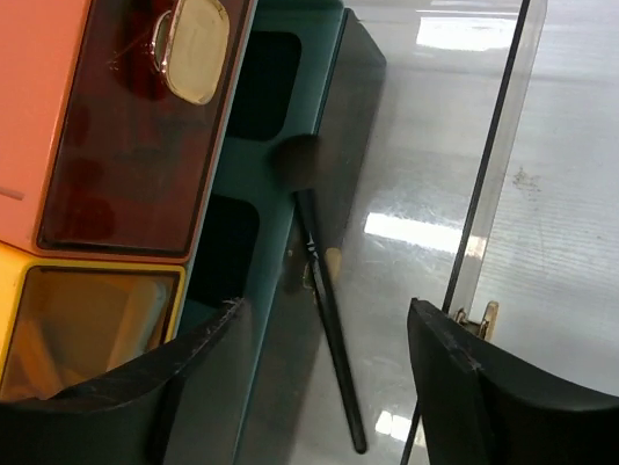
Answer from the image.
**What's the camera's distance to the black brush at (335, 357), in mm? No need to be exact.**
331 millimetres

**What's the camera's distance to the surface at (534, 94), in mm? No need to be exact.**
295 millimetres

**What's the camera's distance to the surface at (282, 27), in mm? No need to be exact.**
286 millimetres

**What's the camera's distance to the surface at (320, 353), in mm? No need to be exact.**
345 millimetres

**What's the camera's distance to the surface at (352, 380), in mm? No need to be exact.**
331 millimetres

